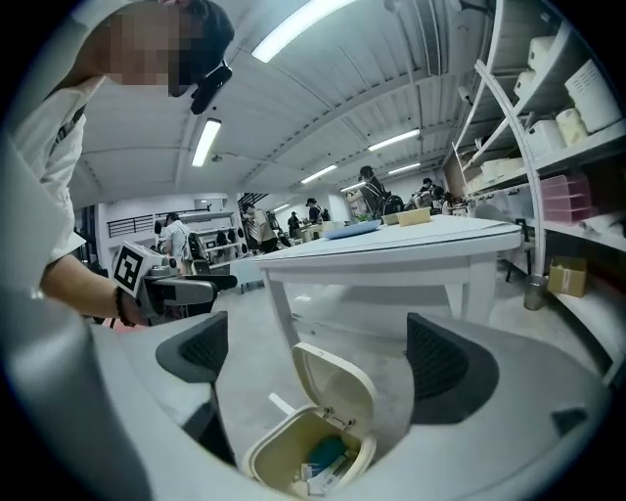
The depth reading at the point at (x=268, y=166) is 3.46 meters.
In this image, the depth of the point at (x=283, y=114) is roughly 2.03 meters.
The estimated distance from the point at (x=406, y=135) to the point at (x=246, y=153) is 3.57 meters.
